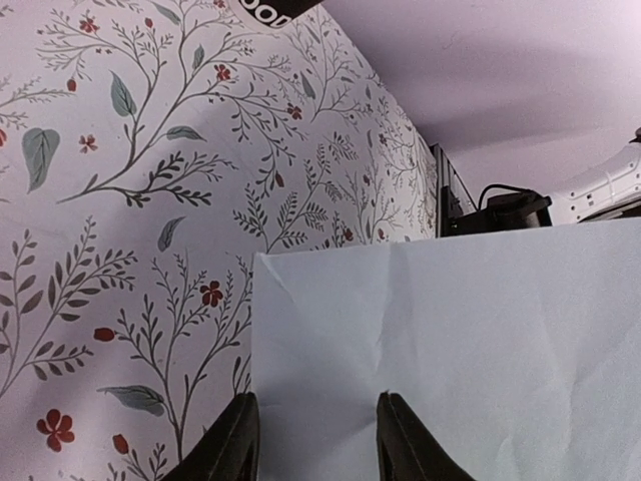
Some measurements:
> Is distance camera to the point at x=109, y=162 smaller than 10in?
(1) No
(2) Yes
(2)
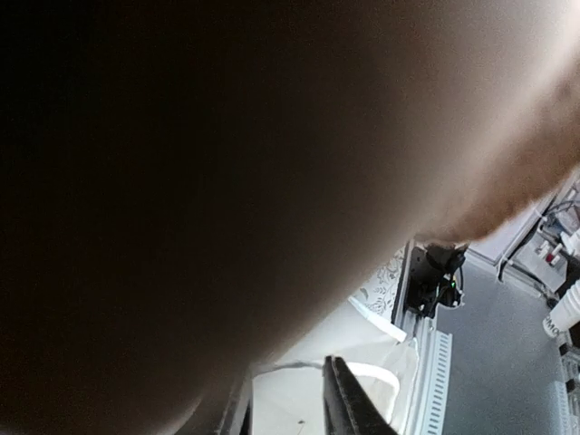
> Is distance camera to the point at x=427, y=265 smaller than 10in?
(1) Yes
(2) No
(2)
